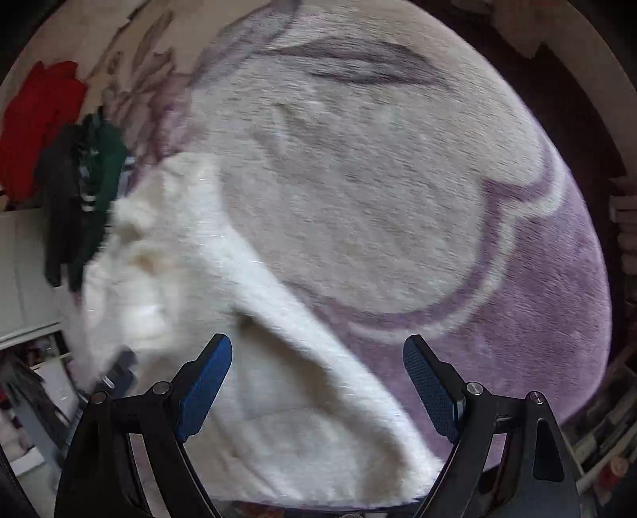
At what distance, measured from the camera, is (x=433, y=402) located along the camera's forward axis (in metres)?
0.07

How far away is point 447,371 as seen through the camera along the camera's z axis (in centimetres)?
7.4

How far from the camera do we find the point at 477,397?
0.189ft

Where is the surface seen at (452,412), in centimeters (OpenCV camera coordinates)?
(4.1, 4.4, 5.8)

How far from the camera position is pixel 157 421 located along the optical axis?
0.05 m

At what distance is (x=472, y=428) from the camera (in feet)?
0.15

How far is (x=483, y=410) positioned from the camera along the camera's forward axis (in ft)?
0.17

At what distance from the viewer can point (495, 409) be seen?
5.1cm

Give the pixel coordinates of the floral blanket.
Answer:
(398, 199)

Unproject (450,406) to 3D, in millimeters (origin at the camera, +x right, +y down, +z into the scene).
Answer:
(41, 42, 60)

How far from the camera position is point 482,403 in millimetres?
55
